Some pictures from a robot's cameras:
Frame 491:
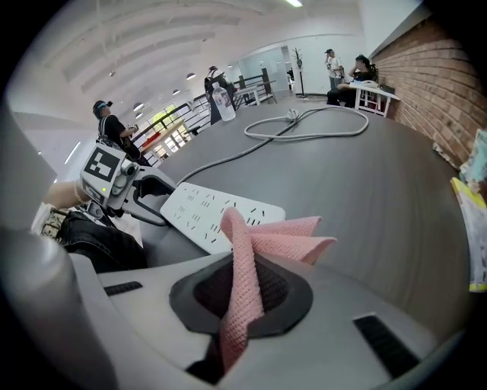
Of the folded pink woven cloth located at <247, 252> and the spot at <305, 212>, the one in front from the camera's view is the folded pink woven cloth located at <247, 252>.
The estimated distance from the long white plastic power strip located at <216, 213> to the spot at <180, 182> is 20.3cm.
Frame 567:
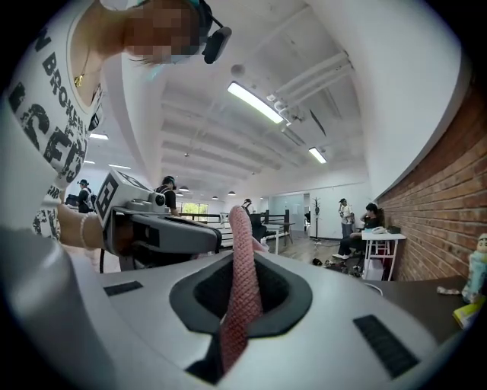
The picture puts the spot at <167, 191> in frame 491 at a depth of 24.2cm.
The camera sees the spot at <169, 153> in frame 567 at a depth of 397.9cm.
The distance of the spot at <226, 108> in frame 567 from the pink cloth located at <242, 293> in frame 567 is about 306.6cm.
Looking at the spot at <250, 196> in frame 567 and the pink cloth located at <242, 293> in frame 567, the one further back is the spot at <250, 196> in frame 567.
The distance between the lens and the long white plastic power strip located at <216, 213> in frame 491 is 15.4cm.
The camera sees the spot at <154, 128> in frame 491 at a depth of 213.9cm.
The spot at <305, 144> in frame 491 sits 23.7cm from the camera.
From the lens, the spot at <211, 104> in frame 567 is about 190.3cm away.
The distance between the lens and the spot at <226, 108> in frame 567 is 230.2cm.
